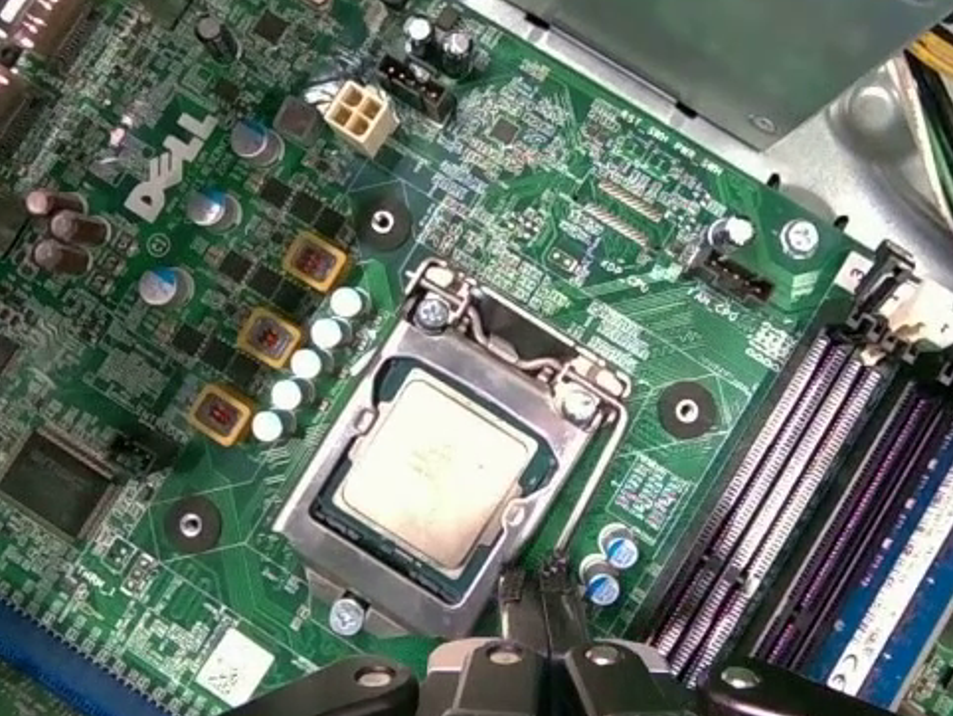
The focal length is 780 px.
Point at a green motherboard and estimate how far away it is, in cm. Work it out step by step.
Position in the image: (550, 188)
Edge pixels: (133, 685), (513, 36)
Size in the image = sqrt((513 - 133)**2 + (685 - 36)**2) = 752 px
Actual size ~ 15.9 cm
Depth = focal length * actual size / size in the image = 780 * 15.9 / 752 = 16.5 cm
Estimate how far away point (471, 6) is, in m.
0.180
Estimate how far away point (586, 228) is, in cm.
16.7
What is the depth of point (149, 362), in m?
0.166
